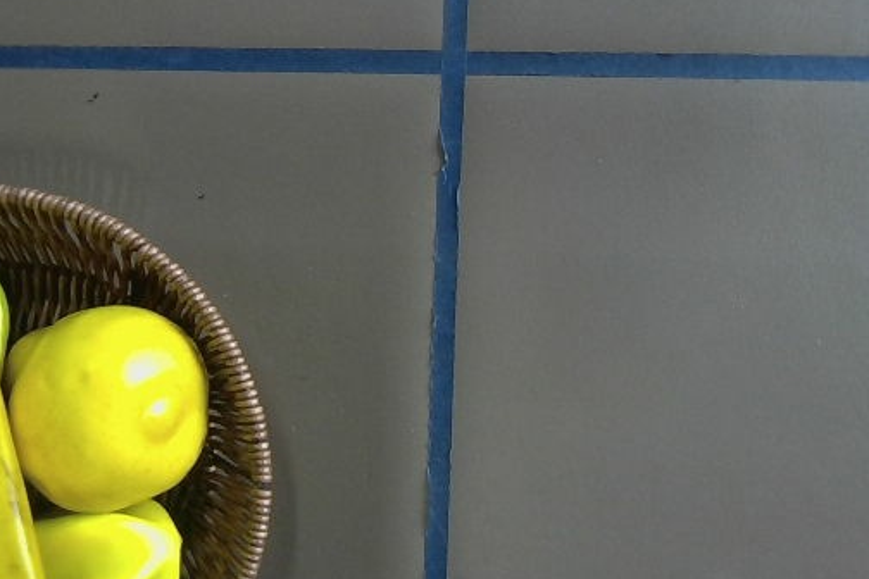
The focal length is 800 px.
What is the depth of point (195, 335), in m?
0.319
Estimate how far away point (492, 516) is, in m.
0.352
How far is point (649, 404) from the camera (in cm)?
34.5
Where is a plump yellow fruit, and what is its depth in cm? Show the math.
Pixel: (106, 383)
Edges: (82, 310), (137, 502)
Size in the image = sqrt((137 - 82)^2 + (502 - 310)^2) = 200 px
Actual size: about 7.5 cm
Distance from the camera = focal length * actual size / size in the image = 800 * 7.5 / 200 = 30.0 cm
